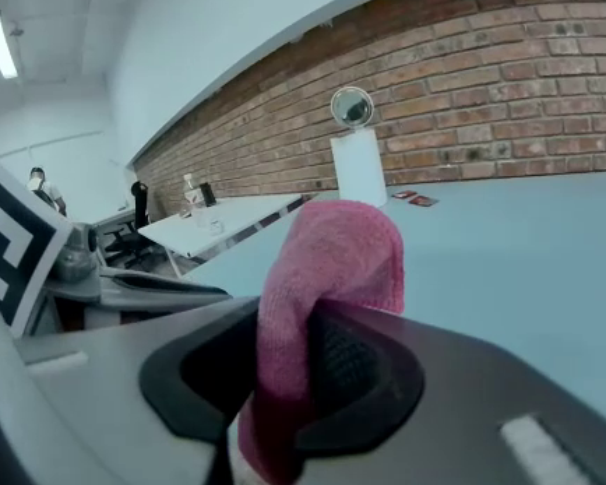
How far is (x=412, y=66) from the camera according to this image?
493 mm

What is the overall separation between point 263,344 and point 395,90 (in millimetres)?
796

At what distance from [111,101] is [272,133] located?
3.584 metres

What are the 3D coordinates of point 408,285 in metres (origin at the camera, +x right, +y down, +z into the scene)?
(0.142, 0.062, 0.279)

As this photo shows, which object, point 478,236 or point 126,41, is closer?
point 478,236

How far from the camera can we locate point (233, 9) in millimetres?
541

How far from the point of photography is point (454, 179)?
1.992 feet

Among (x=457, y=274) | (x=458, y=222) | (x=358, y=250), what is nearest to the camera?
(x=358, y=250)

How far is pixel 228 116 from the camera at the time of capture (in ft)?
3.411

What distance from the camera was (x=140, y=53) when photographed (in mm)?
1098

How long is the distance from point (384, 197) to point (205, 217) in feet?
2.196

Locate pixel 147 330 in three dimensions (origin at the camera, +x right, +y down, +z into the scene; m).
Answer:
(-0.050, 0.032, 0.059)

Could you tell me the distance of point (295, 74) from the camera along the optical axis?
714mm

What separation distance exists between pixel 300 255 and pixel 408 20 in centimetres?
84.2

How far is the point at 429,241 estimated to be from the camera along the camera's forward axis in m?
0.363

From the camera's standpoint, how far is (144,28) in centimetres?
92.0

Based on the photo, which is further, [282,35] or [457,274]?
[282,35]
